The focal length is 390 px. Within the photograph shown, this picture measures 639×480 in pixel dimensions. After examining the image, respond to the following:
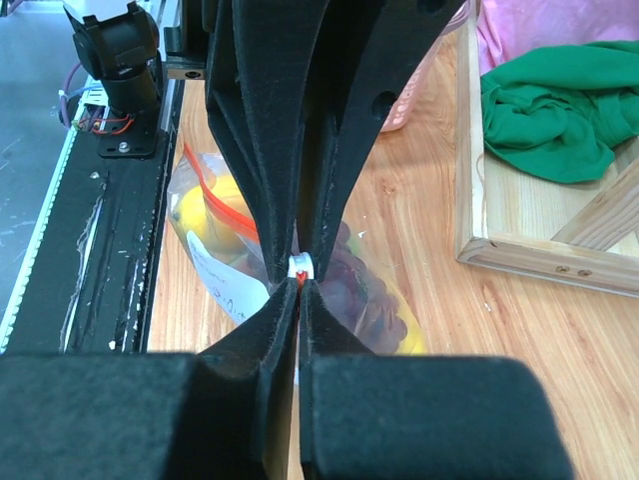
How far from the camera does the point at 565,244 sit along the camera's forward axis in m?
0.402

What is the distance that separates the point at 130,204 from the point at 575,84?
0.613 m

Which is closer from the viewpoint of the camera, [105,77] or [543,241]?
[543,241]

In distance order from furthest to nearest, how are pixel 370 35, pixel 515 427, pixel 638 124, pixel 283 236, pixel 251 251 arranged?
pixel 638 124, pixel 251 251, pixel 283 236, pixel 370 35, pixel 515 427

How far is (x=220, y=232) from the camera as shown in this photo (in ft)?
0.750

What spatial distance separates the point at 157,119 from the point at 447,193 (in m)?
0.404

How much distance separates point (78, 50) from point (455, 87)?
53.0 centimetres

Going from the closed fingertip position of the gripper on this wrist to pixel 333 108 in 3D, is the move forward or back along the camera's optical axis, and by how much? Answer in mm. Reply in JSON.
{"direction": "back", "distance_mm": 28}

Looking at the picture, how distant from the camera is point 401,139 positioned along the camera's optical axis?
1.805 feet

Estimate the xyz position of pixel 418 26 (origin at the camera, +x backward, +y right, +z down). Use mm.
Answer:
(-97, 26, -53)

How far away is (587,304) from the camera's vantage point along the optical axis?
1.395ft

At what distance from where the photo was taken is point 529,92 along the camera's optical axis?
54.3cm

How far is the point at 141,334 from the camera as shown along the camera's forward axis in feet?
1.251

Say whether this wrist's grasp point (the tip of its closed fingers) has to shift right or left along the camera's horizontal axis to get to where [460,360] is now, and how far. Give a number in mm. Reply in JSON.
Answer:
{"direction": "right", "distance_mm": 19}

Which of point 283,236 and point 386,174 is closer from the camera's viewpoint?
point 283,236

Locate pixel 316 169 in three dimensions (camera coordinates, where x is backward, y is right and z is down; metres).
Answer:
(-0.136, 0.000, -0.024)

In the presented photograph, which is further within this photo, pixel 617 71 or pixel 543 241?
pixel 617 71

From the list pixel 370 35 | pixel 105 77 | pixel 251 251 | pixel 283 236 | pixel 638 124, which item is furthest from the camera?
pixel 638 124

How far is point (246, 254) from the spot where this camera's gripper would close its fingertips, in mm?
79

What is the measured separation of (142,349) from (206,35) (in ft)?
1.044

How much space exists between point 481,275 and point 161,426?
454 mm

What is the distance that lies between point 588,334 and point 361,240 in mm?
259

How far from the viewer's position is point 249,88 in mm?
101

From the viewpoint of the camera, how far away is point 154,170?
49.2 centimetres

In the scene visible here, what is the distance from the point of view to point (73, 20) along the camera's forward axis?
0.414 meters

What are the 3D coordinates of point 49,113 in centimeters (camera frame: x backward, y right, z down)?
(-53.4, -37.1, -17.2)

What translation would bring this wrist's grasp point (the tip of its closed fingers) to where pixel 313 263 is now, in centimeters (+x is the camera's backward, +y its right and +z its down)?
(-0.4, 0.5, -0.9)
